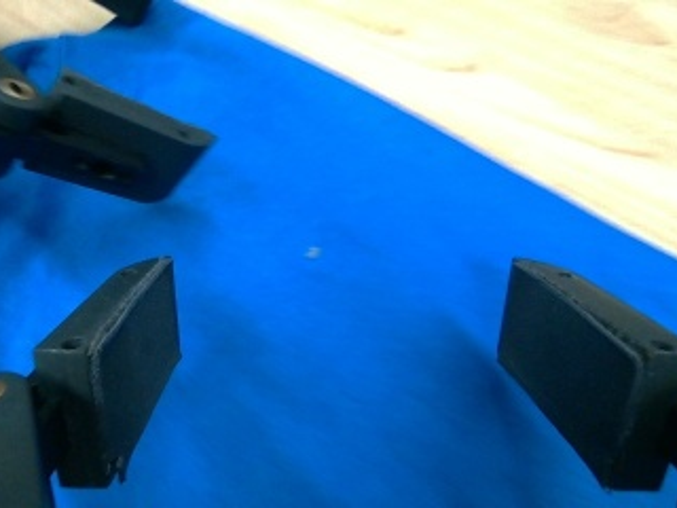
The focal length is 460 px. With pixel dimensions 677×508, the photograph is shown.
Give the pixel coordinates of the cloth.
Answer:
[328,191]

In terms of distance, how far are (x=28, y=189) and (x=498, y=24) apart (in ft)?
0.601

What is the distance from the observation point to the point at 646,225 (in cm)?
14.1

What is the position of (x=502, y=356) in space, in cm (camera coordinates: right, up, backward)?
(3.4, -2.1, -9.9)

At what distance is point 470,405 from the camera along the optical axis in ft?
0.364

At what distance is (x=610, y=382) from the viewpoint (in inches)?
2.72

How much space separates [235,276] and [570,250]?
0.092 metres

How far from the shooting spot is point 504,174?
147 millimetres

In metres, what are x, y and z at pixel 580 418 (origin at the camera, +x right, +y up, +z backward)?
(0.038, -0.026, -0.075)

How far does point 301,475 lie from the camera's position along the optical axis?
0.329 ft

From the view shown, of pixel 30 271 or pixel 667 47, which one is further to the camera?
pixel 667 47

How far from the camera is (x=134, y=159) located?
10.5 cm

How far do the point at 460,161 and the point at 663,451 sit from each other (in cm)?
9.8

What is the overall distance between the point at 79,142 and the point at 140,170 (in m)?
0.015

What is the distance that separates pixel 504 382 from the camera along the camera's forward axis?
10.6cm

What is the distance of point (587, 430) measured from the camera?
7.4cm

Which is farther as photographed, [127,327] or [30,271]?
[30,271]

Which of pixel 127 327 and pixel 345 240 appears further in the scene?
pixel 345 240
